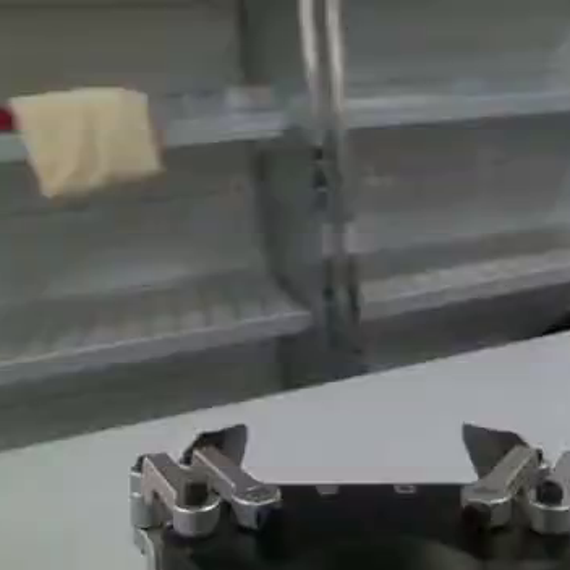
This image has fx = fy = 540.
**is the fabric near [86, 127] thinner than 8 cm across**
No.

